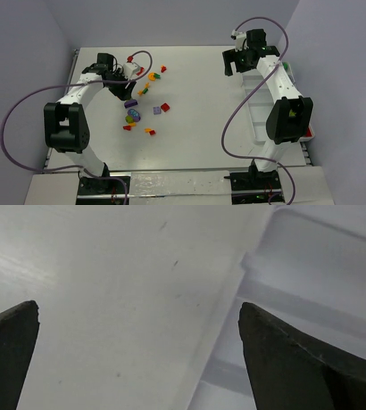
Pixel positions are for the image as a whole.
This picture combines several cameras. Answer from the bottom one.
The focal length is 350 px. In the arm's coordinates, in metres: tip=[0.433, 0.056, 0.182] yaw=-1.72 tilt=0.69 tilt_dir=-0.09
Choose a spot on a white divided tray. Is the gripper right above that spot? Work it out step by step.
White divided tray: at (339, 233)
Spot straight below the gripper: (154, 252)
Offset right in the image ≈ 0.160 m
Offset up in the image ≈ 0.019 m
Image right, in the arm's axes = (cos(yaw), sin(yaw)) = (cos(-1.72), sin(-1.72)) = (-0.149, -0.989)
Image up, in the arm's axes = (-sin(yaw), cos(yaw)) = (0.989, -0.149)
Move = offset right × image right + offset up × image up = 0.160 × (-0.149, -0.989) + 0.019 × (0.989, -0.149) = (-0.005, -0.161) m
New position = tip + move = (0.433, 0.056) + (-0.005, -0.161) = (0.428, -0.105) m
Length of the move = √((-0.005)² + (-0.161)²) = 0.161 m
Lined up (within 0.02 m)? 0.161 ≥ 0.02, so no
